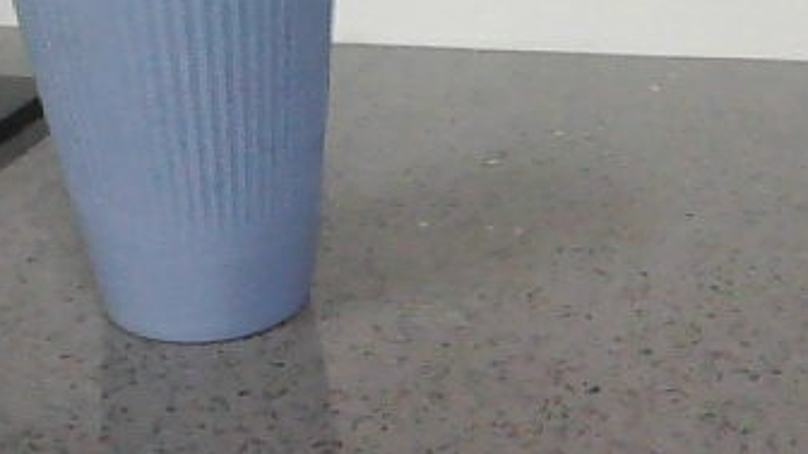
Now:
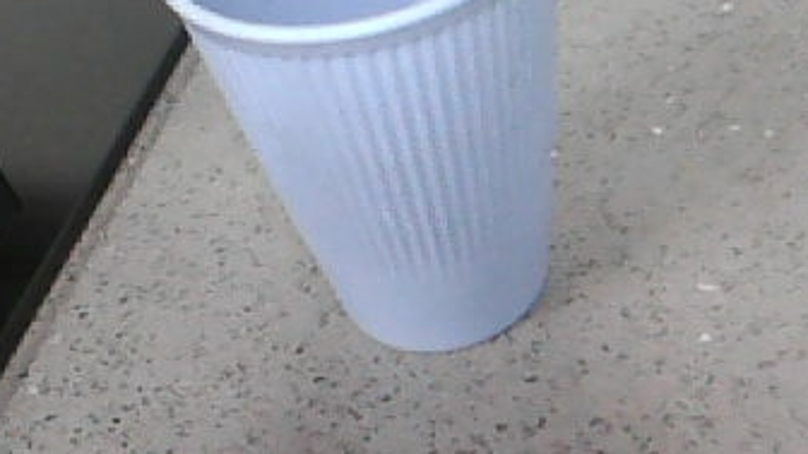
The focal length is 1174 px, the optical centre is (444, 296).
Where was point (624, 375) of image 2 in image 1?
[367, 365]
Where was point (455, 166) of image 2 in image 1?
[227, 102]
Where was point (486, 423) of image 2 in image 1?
[229, 390]
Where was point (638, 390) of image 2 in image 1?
[378, 373]
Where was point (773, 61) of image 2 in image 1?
[527, 192]
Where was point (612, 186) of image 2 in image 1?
[376, 252]
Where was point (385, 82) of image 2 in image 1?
out of view
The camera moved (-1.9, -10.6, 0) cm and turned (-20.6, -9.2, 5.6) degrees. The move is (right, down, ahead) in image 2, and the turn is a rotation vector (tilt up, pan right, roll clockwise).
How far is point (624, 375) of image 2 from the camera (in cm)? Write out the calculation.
In image 1: (367, 365)
Lens distortion: small
Corrected for the turn = (367, 365) rotated by (20.6, 9.2, -5.6) degrees = (544, -71)
Parallax in y = -71 - 375 = -446 px
Pixels from centre = -71 - 296 = -367 px
Depth = (focal length * move down - pixels from centre * move ahead) / parallax = (1174 * (-10.6) - (-367) * 0) / (-446) = (-12444.4 - 0) / (-446) = -12444.4 / (-446) = 27.9 cm
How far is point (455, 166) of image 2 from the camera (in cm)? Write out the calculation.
In image 1: (227, 102)
Lens distortion: small
Corrected for the turn = (227, 102) rotated by (20.6, 9.2, -5.6) degrees = (362, -356)
Parallax in y = -356 - 166 = -522 px
Pixels from centre = -356 - 296 = -652 px
Depth = (focal length * move down - pixels from centre * move ahead) / parallax = (1174 * (-10.6) - (-652) * 0) / (-522) = (-12444.4 - 0) / (-522) = -12444.4 / (-522) = 23.8 cm
